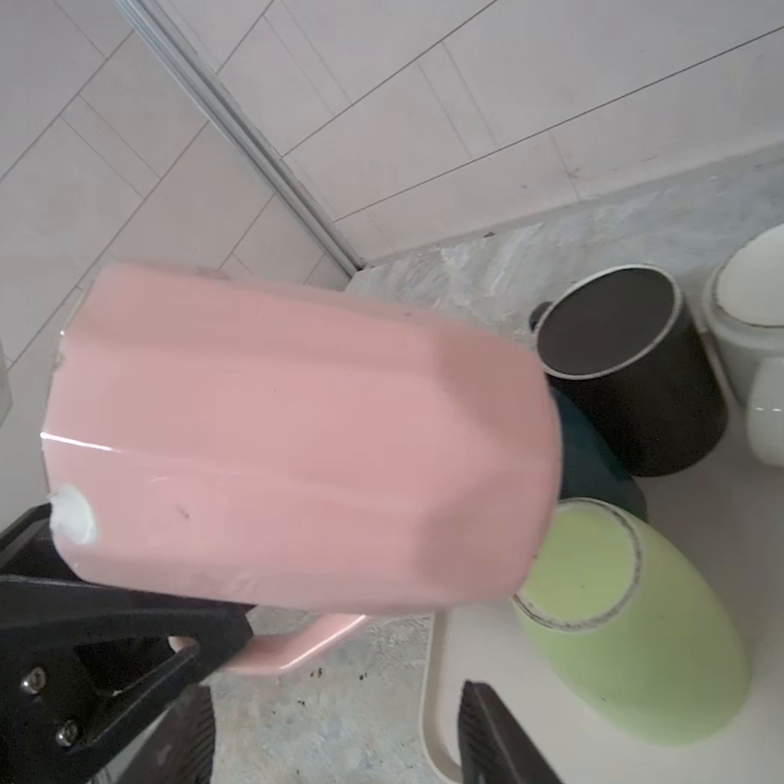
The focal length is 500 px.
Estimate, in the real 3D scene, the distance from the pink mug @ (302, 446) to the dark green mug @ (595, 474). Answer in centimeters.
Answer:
22.7cm.
